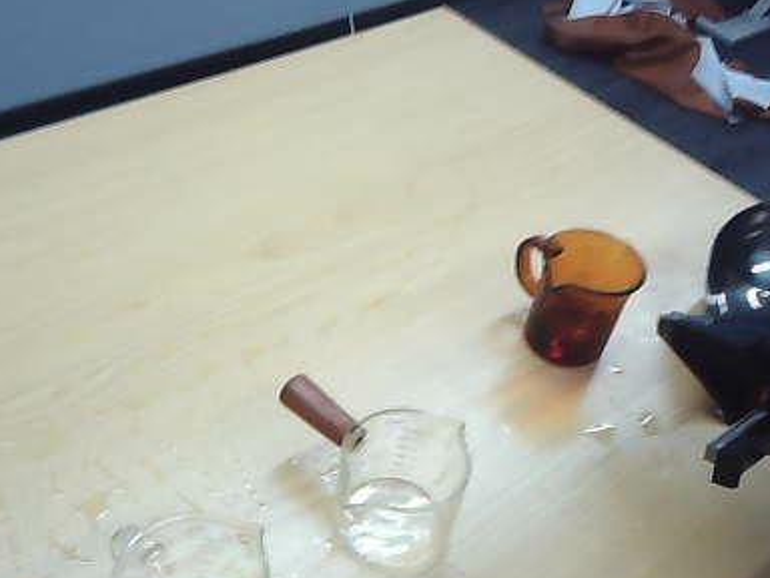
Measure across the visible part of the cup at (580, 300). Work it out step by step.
Real span: about 7.9 cm
Endpoints: (580, 229), (580, 364)
Apparent span = 364 - 229 = 135 px
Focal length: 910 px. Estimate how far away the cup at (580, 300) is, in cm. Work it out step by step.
Distance from the camera = focal length * real span / apparent span = 910 * 7.9 / 135 = 53.3 cm
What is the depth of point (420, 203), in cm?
63.4
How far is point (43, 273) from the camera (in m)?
0.547
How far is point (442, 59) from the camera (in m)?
0.768
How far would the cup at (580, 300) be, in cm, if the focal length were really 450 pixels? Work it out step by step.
Distance from the camera = focal length * real span / apparent span = 450 * 7.9 / 135 = 26.3 cm
